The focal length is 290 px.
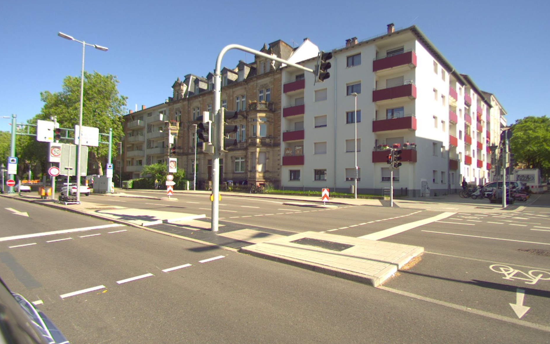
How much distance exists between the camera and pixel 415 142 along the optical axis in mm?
25980

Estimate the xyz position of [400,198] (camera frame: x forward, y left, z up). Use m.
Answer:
(23.72, -10.11, -2.05)

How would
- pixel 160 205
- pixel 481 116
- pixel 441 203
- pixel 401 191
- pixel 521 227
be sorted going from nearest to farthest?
pixel 521 227, pixel 160 205, pixel 441 203, pixel 401 191, pixel 481 116

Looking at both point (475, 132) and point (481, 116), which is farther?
point (481, 116)

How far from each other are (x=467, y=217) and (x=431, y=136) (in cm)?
1885

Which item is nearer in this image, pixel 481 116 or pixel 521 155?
pixel 481 116

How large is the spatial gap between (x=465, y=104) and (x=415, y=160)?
2343 cm

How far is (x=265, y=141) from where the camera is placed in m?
34.1

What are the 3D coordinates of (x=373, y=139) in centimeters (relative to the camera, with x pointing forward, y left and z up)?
(2713, -903, 288)

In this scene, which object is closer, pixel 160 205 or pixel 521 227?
pixel 521 227

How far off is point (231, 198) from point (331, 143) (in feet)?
37.4

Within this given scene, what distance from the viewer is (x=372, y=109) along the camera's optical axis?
89.4 feet

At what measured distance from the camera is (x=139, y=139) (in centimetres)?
5423

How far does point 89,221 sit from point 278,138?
2570 cm

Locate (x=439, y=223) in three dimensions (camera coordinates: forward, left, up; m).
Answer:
(10.39, -5.80, -1.76)

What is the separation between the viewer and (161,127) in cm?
5148

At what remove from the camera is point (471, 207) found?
674 inches

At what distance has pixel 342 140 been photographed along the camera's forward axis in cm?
2909

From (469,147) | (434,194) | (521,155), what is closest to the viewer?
(434,194)

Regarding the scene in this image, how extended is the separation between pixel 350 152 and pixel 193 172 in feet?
91.0

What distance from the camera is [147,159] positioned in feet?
178

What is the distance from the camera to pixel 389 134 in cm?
2743

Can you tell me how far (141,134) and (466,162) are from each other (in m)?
54.8
